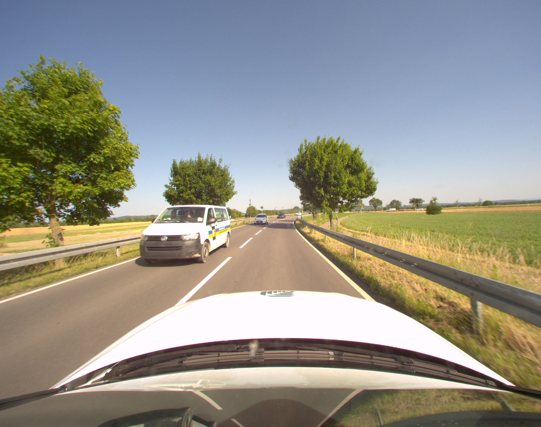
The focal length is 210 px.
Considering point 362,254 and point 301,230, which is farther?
point 301,230

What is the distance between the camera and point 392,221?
140 feet

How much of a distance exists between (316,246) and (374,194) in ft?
47.8

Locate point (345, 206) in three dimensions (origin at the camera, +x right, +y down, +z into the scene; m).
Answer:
(7.77, -0.71, 21.18)

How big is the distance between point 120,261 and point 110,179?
3396 millimetres

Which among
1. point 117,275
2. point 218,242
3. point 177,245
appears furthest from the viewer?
point 218,242

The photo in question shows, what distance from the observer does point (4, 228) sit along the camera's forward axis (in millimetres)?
6753

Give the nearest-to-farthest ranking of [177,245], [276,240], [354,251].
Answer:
[354,251]
[177,245]
[276,240]

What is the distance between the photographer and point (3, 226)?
6681 millimetres

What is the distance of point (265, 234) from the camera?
14.9 meters

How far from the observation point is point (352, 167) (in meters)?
19.6

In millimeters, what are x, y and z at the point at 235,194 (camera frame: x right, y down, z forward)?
(-4031, -2187, 23948)

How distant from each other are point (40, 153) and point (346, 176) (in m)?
17.8

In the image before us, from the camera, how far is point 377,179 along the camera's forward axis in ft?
68.4

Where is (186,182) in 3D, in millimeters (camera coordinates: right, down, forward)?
(-8243, -3017, 20477)

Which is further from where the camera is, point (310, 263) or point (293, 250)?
point (293, 250)

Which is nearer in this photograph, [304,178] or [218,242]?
[218,242]

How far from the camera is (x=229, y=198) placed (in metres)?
23.0

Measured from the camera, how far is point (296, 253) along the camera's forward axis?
7.96 metres

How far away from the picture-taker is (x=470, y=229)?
21.0 m

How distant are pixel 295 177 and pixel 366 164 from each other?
6.94 metres

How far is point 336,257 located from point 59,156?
10555 millimetres

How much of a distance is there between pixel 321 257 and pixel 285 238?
5.60 m
